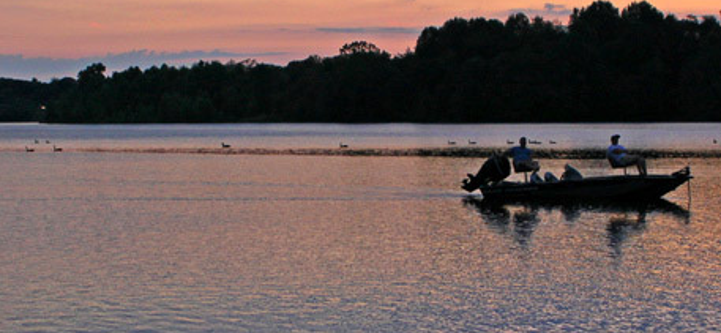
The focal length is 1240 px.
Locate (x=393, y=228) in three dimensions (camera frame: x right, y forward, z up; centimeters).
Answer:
(78, 2937, -144)

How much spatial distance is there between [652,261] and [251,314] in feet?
28.5

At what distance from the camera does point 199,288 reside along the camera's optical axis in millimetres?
20009

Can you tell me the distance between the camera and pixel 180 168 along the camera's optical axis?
2337 inches

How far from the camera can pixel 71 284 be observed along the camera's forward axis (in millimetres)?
20488

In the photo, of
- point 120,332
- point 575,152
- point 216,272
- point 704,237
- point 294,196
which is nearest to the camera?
point 120,332

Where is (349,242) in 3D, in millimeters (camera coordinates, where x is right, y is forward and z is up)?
(-231, 26208, -1585)

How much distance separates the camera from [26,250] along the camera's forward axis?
25398mm

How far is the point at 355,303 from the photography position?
18375 mm

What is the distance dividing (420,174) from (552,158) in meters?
15.8

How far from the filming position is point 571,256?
945 inches

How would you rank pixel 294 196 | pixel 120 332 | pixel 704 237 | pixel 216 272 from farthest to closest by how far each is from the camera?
pixel 294 196
pixel 704 237
pixel 216 272
pixel 120 332

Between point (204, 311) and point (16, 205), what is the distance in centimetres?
2080

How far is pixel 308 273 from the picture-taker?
21.5 meters

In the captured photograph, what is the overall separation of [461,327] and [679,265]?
709cm

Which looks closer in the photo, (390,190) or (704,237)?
(704,237)

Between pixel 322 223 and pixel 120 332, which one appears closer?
pixel 120 332

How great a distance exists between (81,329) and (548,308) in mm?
6500

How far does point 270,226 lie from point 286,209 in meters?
5.00

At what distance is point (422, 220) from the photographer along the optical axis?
31.6 m

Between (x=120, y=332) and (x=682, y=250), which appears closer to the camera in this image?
(x=120, y=332)

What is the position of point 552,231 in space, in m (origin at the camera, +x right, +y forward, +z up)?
(4.50, 29.11, -1.51)

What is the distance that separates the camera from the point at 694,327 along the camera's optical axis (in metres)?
16.2
